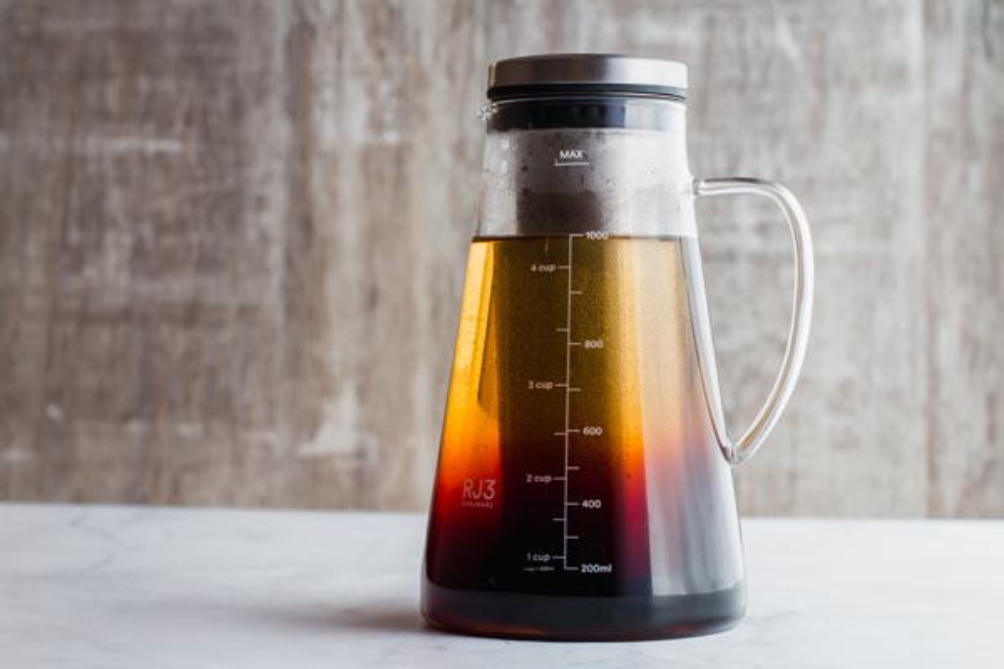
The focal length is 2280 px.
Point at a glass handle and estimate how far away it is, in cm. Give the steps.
Location: (799, 308)
Edge pixels: (755, 452), (772, 181)
Span in pixels = √((772 − 755)² + (452 − 181)²) = 272 px
Actual span ≈ 10.2 cm
Depth = focal length × actual span / span in pixels = 2280 × 10.2 / 272 = 85.5 cm
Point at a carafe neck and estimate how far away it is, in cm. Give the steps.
Location: (586, 168)
Edge pixels: (482, 171), (686, 166)
Span in pixels = √((686 − 482)² + (171 − 166)²) = 204 px
Actual span ≈ 7.5 cm
Depth = focal length × actual span / span in pixels = 2280 × 7.5 / 204 = 83.8 cm
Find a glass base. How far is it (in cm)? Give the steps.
Location: (583, 614)
Edge pixels: (422, 611), (740, 614)
Span in pixels = √((740 − 422)² + (614 − 611)²) = 318 px
Actual span ≈ 11.4 cm
Depth = focal length × actual span / span in pixels = 2280 × 11.4 / 318 = 81.7 cm
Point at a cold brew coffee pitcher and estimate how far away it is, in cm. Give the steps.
Location: (593, 372)
Edge pixels: (583, 638), (603, 56)
Span in pixels = √((603 − 583)² + (638 − 56)²) = 582 px
Actual span ≈ 21.1 cm
Depth = focal length × actual span / span in pixels = 2280 × 21.1 / 582 = 82.7 cm
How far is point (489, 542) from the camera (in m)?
0.818
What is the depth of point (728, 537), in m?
0.848
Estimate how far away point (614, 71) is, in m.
0.823
